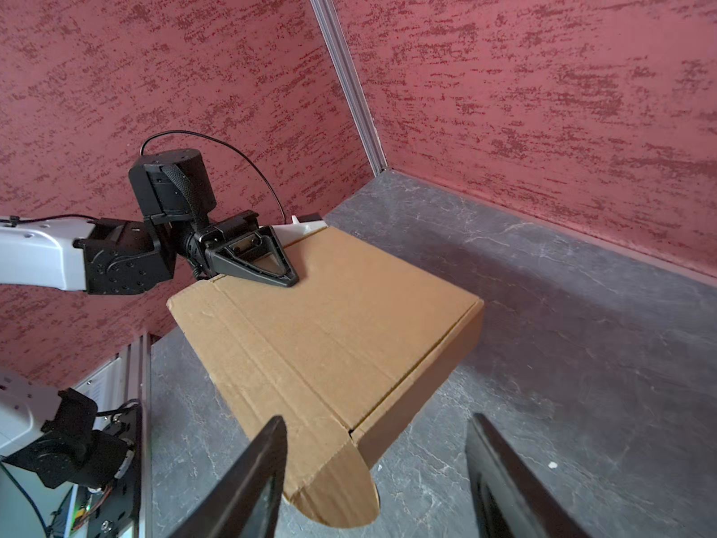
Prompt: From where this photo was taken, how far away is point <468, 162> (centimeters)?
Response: About 59.8 cm

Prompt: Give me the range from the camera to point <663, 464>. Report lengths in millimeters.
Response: About 266 mm

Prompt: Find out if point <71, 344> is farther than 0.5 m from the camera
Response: Yes

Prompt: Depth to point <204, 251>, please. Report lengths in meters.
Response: About 0.301 m

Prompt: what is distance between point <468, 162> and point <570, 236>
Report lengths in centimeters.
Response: About 23.4 cm

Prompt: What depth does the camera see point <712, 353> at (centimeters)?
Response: About 30.0 cm

